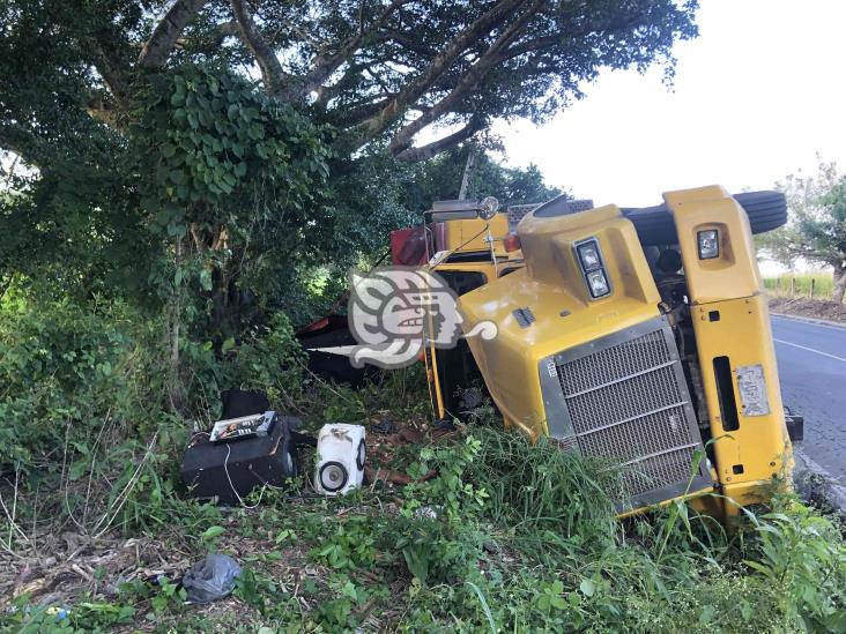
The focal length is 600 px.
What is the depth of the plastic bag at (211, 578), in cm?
266.6
